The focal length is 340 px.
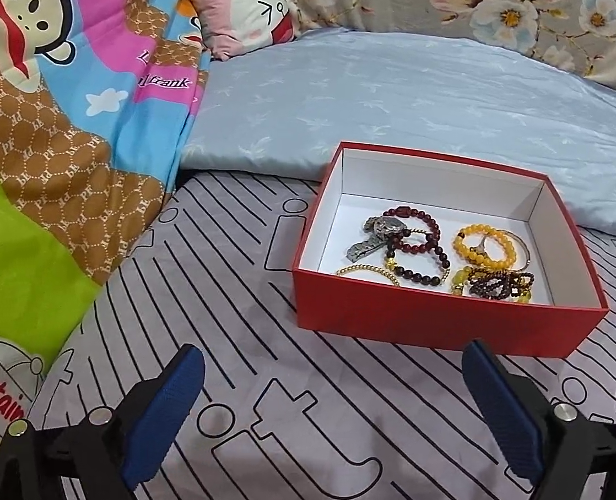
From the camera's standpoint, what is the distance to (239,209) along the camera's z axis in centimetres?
35.5

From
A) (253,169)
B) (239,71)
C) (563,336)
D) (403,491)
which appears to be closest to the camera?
(403,491)

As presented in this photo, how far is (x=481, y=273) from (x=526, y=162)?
0.204 meters

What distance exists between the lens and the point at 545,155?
381mm

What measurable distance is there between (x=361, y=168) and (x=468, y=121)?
23.9 cm

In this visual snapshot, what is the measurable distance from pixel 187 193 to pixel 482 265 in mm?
330

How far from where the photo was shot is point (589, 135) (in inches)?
18.22

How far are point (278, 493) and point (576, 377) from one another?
0.238m

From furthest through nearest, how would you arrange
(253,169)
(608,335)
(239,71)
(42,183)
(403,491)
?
1. (239,71)
2. (253,169)
3. (42,183)
4. (608,335)
5. (403,491)

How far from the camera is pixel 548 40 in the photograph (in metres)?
0.710

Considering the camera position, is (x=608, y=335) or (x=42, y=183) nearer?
(x=608, y=335)

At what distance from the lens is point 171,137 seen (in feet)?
1.293

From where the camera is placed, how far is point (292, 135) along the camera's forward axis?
39.9cm

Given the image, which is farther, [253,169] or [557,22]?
[557,22]

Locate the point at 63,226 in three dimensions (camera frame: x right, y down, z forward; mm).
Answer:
(-270, -25, 301)

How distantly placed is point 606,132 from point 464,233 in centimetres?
58.6

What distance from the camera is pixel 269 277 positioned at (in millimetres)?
288

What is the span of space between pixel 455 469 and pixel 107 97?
0.547 m

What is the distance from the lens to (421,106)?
1.571 ft

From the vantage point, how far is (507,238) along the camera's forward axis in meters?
0.310

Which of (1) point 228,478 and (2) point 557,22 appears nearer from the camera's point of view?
(1) point 228,478

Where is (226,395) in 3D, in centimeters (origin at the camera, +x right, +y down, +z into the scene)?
(-5.6, 9.9, 21.2)

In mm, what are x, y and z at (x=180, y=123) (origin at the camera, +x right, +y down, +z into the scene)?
(-173, -169, 413)
